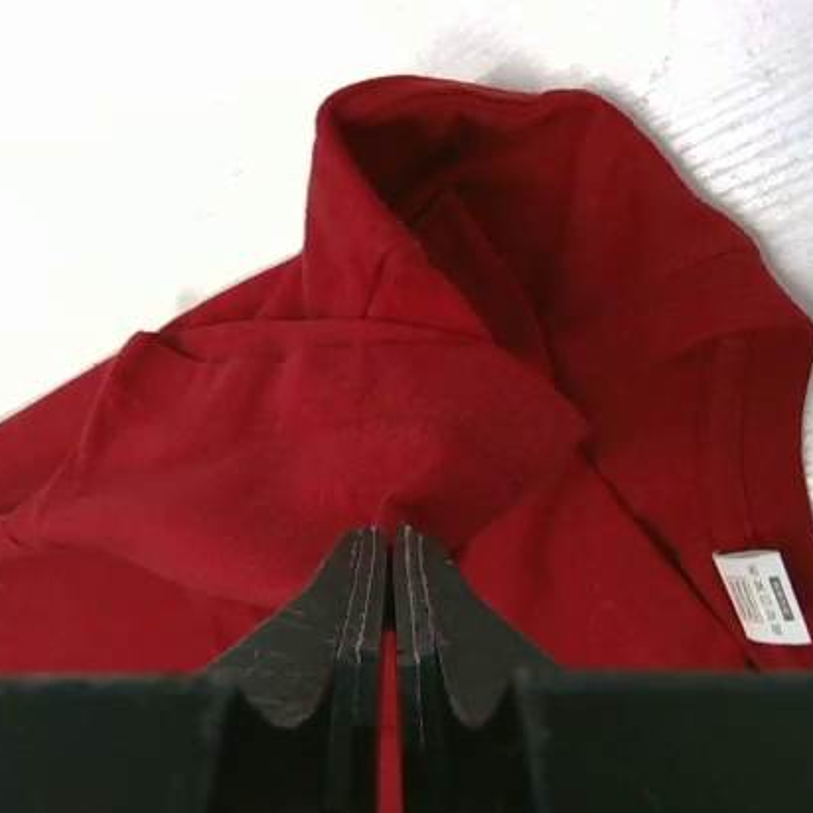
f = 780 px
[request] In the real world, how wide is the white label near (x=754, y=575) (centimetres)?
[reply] 1.6 centimetres
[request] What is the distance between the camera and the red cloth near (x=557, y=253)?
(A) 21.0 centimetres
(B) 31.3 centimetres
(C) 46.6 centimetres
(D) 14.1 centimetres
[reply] (A)
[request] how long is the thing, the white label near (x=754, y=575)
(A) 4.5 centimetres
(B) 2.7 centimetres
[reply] (B)
